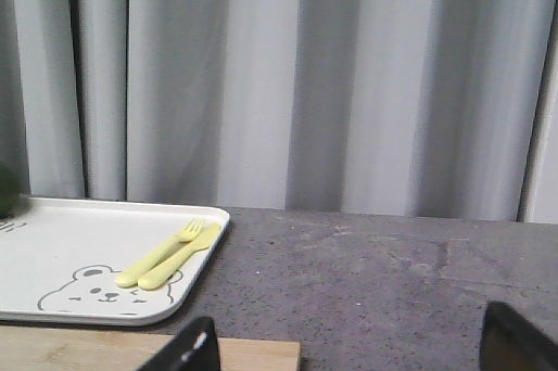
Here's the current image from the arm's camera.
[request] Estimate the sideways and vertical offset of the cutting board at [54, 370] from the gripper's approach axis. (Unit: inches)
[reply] 8.0 inches left / 6.5 inches down.
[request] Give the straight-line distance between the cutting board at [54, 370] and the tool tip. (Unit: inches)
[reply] 13.1 inches.
